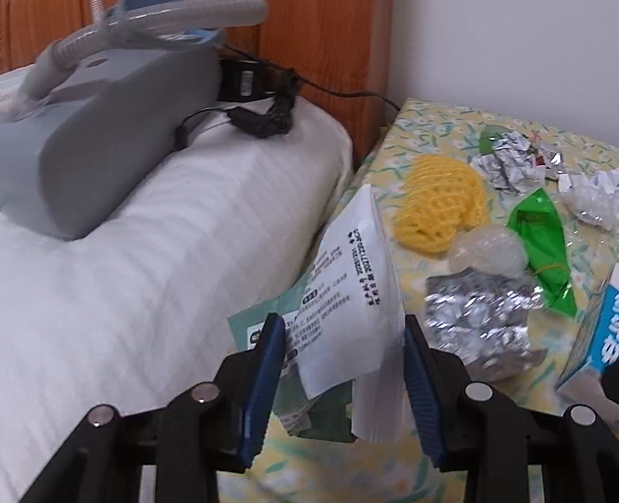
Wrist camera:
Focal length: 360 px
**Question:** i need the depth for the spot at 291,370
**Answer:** It's 5.2 in away.

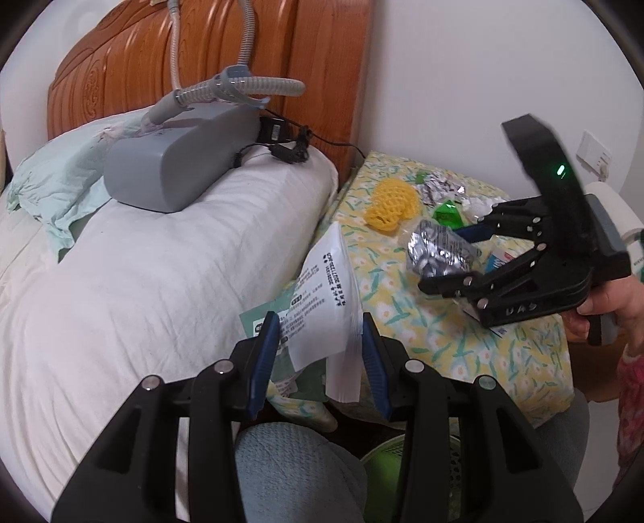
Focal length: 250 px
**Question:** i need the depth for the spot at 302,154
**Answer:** It's 13.6 in away.

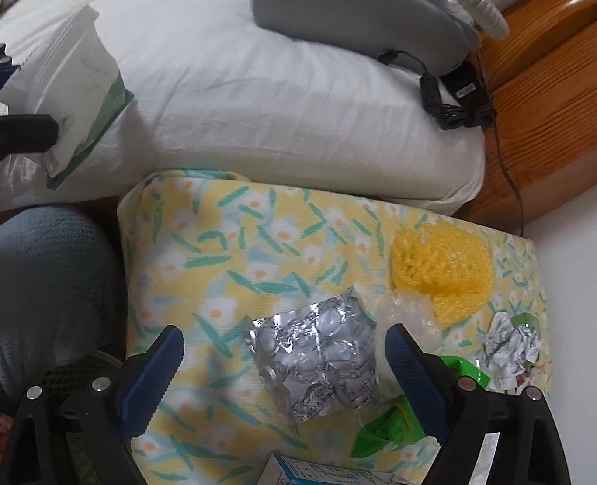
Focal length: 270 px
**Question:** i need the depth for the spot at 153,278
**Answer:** It's 5.7 in away.

